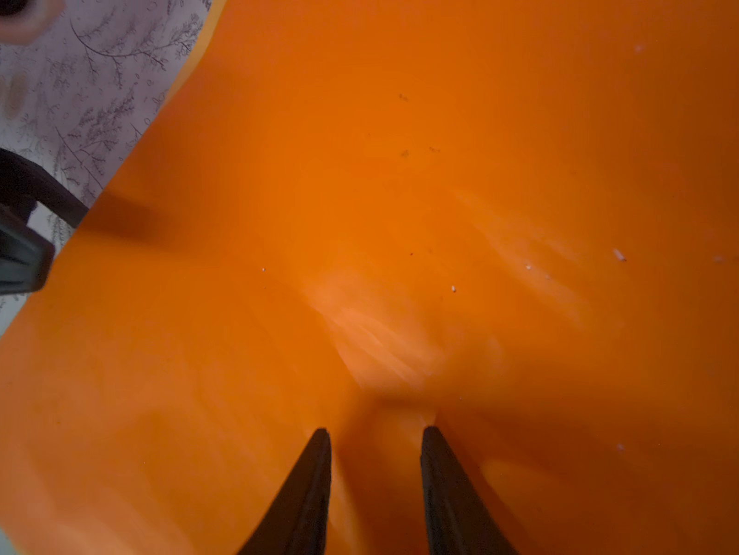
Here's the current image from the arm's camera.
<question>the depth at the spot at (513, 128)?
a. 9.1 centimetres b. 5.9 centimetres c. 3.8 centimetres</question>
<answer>a. 9.1 centimetres</answer>
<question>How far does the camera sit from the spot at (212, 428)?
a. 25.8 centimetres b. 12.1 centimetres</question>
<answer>b. 12.1 centimetres</answer>
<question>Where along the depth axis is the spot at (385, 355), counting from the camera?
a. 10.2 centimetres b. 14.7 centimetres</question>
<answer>a. 10.2 centimetres</answer>
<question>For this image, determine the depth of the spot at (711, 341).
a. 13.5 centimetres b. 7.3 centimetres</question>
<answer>b. 7.3 centimetres</answer>
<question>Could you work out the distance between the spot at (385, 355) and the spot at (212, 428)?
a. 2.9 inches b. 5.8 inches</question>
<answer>a. 2.9 inches</answer>
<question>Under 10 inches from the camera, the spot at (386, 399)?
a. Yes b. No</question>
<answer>a. Yes</answer>
